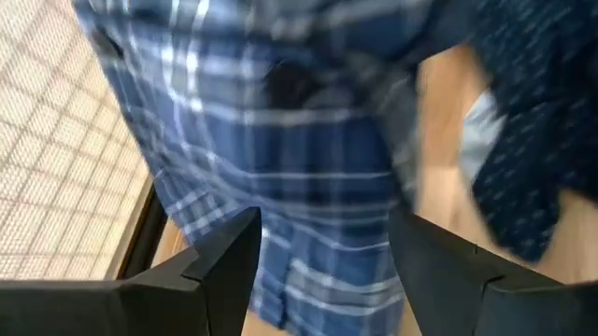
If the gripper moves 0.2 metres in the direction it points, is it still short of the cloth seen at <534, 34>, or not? No.
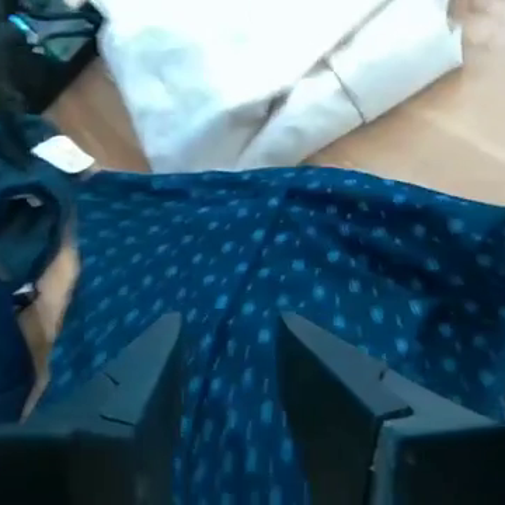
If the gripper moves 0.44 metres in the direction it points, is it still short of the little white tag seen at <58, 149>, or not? No.
